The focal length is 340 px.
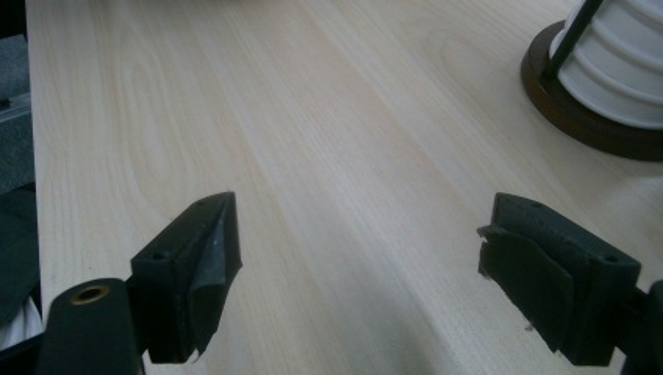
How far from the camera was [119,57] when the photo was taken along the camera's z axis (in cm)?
22.9

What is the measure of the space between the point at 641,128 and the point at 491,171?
7.4 cm

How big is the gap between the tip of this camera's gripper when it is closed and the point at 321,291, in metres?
0.052

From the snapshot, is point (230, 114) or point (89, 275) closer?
point (89, 275)

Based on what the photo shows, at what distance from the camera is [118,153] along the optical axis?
0.187 m

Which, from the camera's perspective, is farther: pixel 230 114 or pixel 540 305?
pixel 230 114

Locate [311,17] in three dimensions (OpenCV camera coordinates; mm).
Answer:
(-14, -123, 246)

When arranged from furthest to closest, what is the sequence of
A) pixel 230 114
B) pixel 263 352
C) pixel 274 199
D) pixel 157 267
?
pixel 230 114 > pixel 274 199 > pixel 263 352 > pixel 157 267

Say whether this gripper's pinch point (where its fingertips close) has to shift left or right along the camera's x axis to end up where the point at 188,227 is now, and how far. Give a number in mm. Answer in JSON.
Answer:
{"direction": "left", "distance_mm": 41}

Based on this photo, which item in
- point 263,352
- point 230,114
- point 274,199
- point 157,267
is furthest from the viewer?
point 230,114

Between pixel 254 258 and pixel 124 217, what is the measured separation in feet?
0.230

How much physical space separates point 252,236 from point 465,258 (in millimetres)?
97

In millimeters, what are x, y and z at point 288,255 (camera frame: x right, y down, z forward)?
(-19, 31, 154)

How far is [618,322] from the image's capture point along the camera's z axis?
0.213 feet

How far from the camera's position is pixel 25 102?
1063 millimetres

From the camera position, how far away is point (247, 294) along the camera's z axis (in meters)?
0.145

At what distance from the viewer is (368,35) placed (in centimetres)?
23.4

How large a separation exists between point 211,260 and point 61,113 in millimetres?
195

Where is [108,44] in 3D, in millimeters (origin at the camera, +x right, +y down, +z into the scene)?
(-156, -100, 237)

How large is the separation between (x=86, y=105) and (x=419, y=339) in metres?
0.227

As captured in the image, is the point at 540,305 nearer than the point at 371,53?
Yes

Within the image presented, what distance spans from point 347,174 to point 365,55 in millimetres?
94

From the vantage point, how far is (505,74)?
210 millimetres

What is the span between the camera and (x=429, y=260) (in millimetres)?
150

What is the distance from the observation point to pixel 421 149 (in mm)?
182

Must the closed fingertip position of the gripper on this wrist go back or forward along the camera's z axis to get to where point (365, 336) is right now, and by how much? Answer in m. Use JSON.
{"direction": "forward", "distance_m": 0.023}

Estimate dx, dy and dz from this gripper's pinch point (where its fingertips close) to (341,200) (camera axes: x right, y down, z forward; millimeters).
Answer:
(-4, 0, 55)
